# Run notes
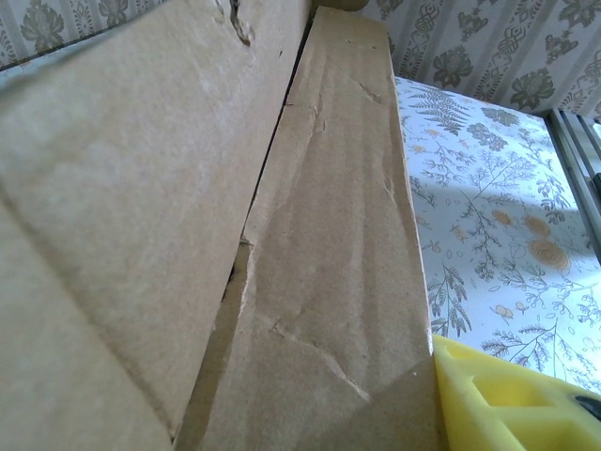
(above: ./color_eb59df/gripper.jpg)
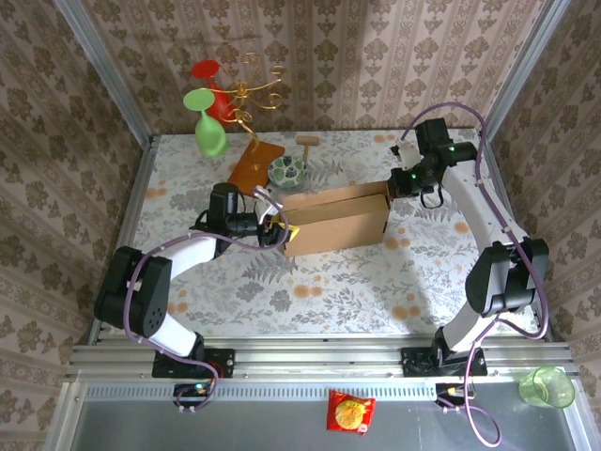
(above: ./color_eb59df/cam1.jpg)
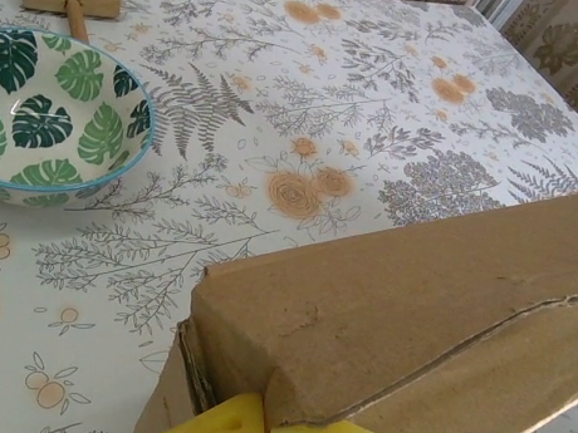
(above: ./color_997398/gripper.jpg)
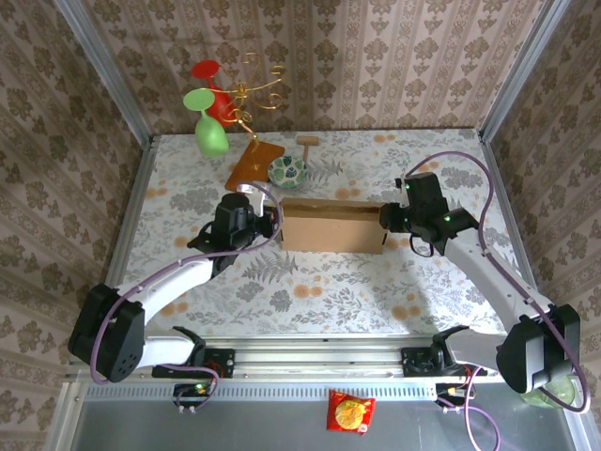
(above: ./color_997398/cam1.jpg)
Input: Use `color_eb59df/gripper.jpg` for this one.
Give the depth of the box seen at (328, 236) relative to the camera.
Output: 9.1 cm.
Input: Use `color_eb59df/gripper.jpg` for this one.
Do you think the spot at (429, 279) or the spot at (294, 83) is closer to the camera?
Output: The spot at (294, 83).
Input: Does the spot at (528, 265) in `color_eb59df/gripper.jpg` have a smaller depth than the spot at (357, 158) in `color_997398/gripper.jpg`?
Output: Yes.
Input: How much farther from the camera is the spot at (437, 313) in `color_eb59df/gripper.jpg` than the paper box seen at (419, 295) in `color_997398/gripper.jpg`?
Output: 17.2 cm.
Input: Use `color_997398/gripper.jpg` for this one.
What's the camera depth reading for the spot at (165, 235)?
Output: 30.1 cm.
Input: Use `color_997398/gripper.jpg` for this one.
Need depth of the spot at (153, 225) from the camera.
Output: 30.2 cm.
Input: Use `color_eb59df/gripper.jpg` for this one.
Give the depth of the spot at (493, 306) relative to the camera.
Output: 29.8 cm.
